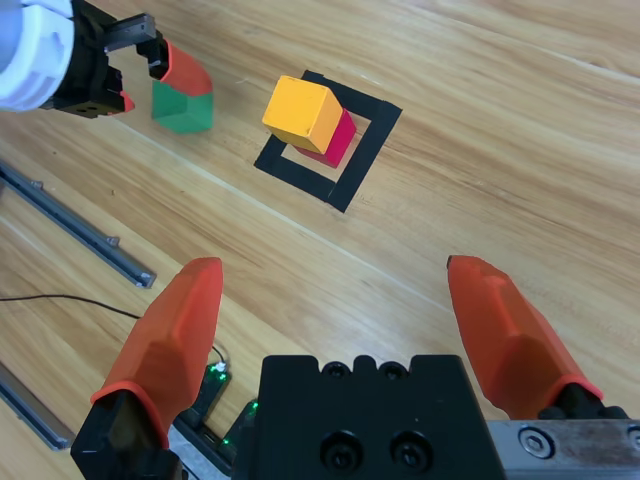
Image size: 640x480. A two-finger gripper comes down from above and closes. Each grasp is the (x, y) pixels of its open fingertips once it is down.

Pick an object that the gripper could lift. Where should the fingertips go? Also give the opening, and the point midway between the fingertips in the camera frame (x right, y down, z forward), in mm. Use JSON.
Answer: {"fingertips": [[296, 164], [318, 82]], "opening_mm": 68, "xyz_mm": [-10, -98, 305]}

